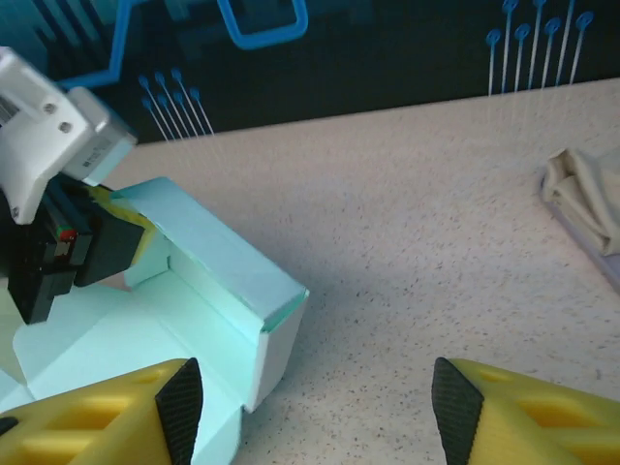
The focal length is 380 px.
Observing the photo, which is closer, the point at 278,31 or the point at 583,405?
the point at 583,405

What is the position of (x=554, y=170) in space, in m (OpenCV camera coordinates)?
(0.244, -0.066, 0.377)

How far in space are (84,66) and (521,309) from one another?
809mm

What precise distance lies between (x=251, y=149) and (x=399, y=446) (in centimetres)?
52.2

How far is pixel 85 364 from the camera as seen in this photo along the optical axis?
0.294 meters

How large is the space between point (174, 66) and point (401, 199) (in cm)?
47.6

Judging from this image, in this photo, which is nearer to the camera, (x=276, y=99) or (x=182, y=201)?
(x=182, y=201)

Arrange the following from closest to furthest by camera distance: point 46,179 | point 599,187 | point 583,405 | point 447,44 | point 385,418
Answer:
point 583,405 < point 46,179 < point 385,418 < point 599,187 < point 447,44

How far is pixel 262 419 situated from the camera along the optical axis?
1.053ft

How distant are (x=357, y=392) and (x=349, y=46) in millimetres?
503

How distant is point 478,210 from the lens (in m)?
0.426

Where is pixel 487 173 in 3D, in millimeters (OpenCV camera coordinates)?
(216, -77, 463)

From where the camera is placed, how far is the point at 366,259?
41.7cm

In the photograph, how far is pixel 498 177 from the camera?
45.4 centimetres

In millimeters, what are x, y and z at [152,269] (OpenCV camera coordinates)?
(-140, 29, 334)

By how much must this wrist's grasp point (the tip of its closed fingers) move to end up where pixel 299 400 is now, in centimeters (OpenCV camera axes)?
(-1.1, 10.6, 23.2)

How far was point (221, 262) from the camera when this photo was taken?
9.15 inches

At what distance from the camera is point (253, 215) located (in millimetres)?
527

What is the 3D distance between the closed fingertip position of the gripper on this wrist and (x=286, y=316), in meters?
0.133

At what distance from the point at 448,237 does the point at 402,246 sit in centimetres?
4.9

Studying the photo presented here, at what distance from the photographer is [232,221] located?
53.0 cm

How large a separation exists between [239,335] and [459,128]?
43.2 cm

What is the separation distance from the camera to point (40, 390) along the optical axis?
284 millimetres

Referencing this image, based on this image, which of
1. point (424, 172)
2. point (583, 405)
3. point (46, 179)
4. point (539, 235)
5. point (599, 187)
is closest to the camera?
point (583, 405)

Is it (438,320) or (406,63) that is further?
(406,63)

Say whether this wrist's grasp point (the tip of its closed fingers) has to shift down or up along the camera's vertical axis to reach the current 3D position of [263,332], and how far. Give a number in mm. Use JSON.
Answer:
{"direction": "down", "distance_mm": 20}

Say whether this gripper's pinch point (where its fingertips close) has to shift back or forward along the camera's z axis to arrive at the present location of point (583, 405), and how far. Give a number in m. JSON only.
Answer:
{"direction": "back", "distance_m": 0.028}
